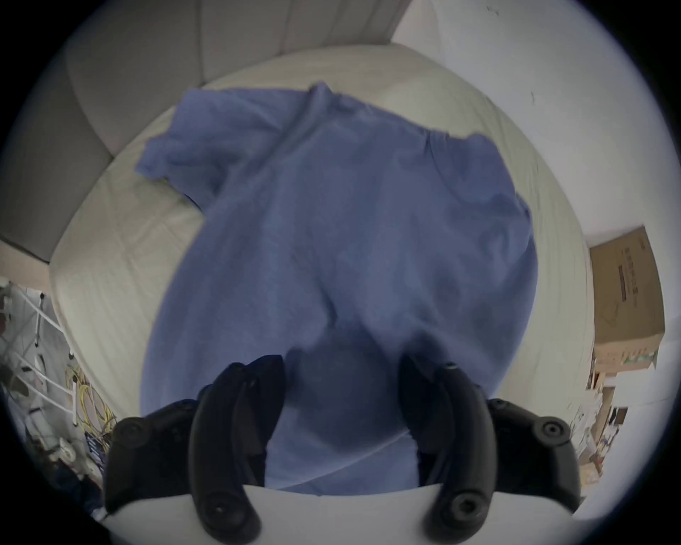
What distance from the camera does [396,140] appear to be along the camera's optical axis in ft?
0.65

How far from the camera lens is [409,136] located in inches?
7.99

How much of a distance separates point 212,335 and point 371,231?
0.485 ft

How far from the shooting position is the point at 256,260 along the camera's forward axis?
146 mm

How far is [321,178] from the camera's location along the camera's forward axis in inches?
6.61

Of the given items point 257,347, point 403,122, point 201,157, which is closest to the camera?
point 257,347

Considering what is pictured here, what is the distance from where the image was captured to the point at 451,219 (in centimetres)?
17.4

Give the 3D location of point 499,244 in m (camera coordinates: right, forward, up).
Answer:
(0.163, 0.164, 0.030)

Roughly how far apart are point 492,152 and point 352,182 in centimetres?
21.0

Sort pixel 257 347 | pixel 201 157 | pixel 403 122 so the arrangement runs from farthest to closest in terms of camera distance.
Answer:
pixel 403 122 > pixel 201 157 > pixel 257 347

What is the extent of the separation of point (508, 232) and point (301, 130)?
0.819 feet

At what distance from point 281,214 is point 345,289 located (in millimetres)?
78

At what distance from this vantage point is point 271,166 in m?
0.16

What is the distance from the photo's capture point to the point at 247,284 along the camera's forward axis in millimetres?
142

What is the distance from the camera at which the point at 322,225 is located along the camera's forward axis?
0.15 metres

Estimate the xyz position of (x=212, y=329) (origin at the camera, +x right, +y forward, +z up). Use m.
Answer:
(-0.096, 0.129, -0.042)

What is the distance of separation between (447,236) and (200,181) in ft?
0.78

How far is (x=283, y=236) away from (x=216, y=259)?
0.190ft

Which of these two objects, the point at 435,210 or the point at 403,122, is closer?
the point at 435,210

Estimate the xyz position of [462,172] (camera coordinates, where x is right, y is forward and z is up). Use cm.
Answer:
(14.6, 19.4, 12.0)

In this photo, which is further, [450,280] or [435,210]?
[435,210]

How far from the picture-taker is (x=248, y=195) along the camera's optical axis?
0.15 meters

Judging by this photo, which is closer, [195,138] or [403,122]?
[195,138]
